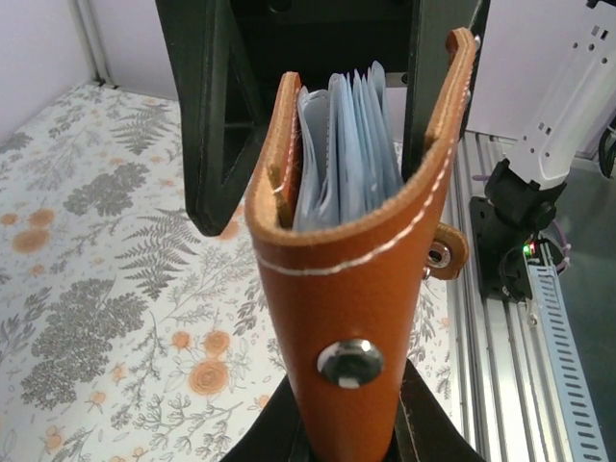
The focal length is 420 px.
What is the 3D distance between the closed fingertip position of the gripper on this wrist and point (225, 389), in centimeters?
38.4

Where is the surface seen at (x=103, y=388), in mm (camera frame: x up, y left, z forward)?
(-158, 204, 437)

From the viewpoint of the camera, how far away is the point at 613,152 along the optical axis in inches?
28.99

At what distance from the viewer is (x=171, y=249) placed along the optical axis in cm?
56.5

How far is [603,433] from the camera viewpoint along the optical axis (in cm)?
42.3

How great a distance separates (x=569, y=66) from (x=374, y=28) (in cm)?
37.5

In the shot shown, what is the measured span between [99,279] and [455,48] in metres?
0.54

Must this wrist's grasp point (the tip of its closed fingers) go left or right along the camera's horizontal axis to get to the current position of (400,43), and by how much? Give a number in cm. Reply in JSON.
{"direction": "right", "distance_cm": 2.3}

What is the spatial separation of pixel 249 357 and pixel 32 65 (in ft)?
2.03

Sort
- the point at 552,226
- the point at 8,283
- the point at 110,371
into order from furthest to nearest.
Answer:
the point at 552,226 → the point at 8,283 → the point at 110,371

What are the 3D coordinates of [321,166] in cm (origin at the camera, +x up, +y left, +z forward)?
(1.0, -0.2, 6.2)

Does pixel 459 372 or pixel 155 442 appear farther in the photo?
pixel 459 372

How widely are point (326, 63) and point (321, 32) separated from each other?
0.039 feet

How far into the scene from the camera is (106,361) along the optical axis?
457 millimetres

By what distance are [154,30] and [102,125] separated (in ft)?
0.69

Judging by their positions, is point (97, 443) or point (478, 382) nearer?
point (97, 443)

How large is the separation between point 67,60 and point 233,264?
549 mm

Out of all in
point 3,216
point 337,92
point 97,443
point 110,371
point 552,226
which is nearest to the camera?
point 337,92

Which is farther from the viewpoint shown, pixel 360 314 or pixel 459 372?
pixel 459 372

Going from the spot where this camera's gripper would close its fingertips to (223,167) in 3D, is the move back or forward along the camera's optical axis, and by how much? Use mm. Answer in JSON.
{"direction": "forward", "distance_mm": 33}

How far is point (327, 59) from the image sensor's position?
15.6cm

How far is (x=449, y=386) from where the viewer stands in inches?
17.96

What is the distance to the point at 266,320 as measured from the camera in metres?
0.50

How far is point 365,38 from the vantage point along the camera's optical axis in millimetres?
149

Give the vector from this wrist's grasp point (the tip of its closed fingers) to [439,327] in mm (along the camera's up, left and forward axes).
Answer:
(-87, -154, 413)

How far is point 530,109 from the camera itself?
763 mm

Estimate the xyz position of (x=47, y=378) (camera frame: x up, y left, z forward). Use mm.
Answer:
(-149, 261, 442)
